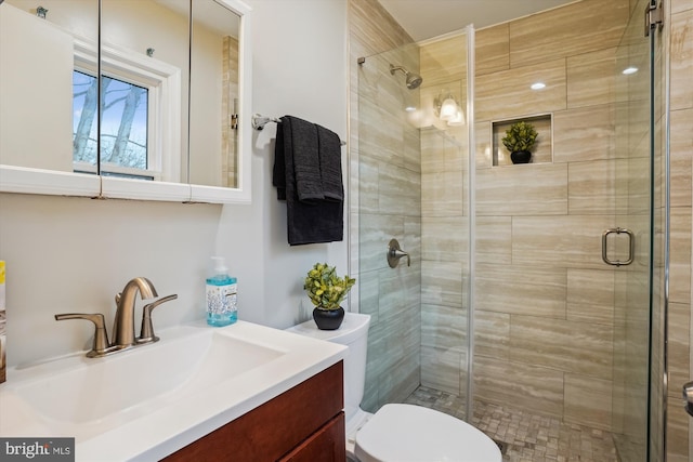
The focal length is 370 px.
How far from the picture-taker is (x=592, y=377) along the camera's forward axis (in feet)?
7.06

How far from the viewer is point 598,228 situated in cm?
212

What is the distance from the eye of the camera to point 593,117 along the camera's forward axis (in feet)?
6.98

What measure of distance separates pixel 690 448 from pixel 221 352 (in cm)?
157

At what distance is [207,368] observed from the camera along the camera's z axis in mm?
986

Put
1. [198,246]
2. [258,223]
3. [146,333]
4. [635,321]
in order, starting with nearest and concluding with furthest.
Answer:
[146,333] < [198,246] < [258,223] < [635,321]

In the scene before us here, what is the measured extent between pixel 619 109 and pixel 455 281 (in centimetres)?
124

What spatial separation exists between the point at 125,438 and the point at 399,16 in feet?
8.11

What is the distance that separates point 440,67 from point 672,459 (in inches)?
73.8

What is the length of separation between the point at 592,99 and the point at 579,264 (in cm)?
96

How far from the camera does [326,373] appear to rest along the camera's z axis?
0.87 m

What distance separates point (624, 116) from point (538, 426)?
177cm

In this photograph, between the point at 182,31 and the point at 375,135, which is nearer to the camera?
the point at 182,31

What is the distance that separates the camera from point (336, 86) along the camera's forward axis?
1821 millimetres

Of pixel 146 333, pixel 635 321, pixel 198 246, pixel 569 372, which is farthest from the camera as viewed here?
pixel 569 372

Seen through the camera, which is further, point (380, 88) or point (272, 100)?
point (380, 88)

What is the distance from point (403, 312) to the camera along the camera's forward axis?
6.98ft

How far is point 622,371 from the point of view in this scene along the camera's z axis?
1.92m

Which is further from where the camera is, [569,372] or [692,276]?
[569,372]

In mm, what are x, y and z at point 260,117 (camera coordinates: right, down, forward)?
(-309, -408, 1331)

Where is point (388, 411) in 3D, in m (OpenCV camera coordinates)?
(0.17, 0.72, 1.48)

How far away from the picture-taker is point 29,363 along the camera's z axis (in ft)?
2.57

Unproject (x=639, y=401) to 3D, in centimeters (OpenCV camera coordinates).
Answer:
(125, 73, 158)
